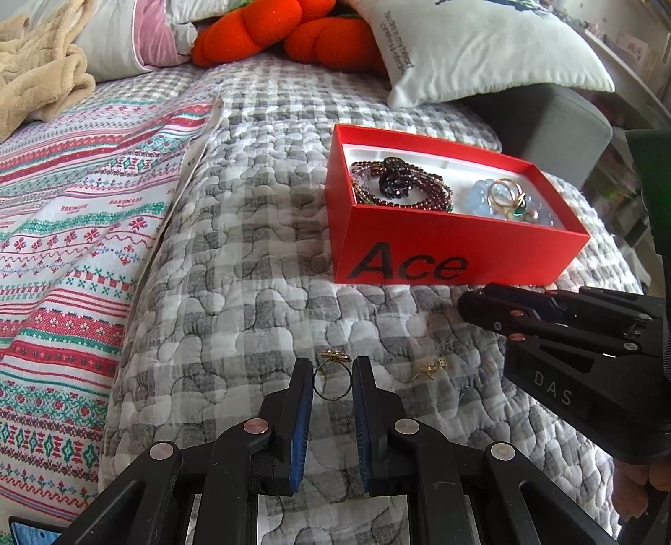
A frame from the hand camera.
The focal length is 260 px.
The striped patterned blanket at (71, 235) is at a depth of 217 mm.
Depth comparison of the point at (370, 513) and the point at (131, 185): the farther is the point at (131, 185).
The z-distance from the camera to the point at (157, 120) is 331 mm.
